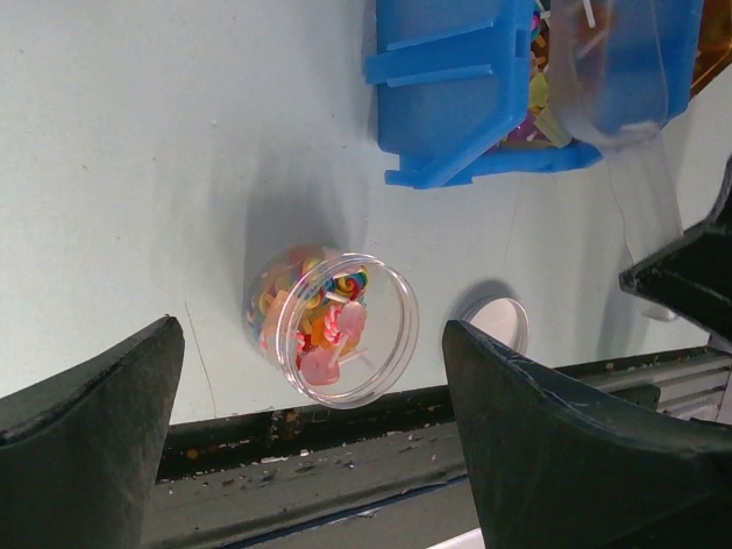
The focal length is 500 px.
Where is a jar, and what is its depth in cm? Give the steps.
Position in the image: (333, 301)
Edges: (260, 273), (404, 369)
Span in the image = sqrt((404 - 260)^2 + (369 - 273)^2) = 173 px
Actual span: about 9.8 cm
Depth = focal length * actual span / span in the image = 500 * 9.8 / 173 = 28.3 cm
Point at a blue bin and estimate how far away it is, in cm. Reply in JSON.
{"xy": [449, 63], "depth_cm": 23.9}
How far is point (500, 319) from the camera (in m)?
0.417
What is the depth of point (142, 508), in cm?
11.7
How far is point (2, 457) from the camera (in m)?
0.066
